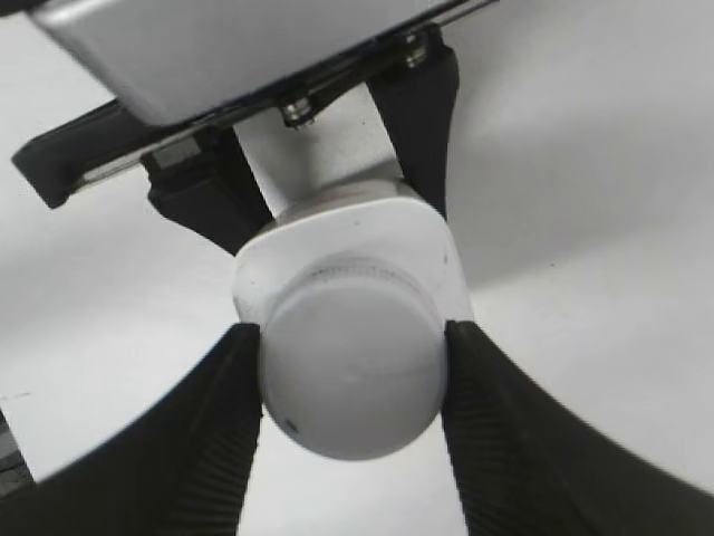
closest between the spot at [552, 209] and the spot at [356, 268]:
The spot at [356, 268]
closest between the round white cap near [351, 362] and the spot at [696, 257]:
The round white cap near [351, 362]
closest between the spot at [133, 75] and the spot at [268, 120]:
The spot at [133, 75]
closest between the spot at [143, 144] and the spot at [396, 277]:
The spot at [396, 277]
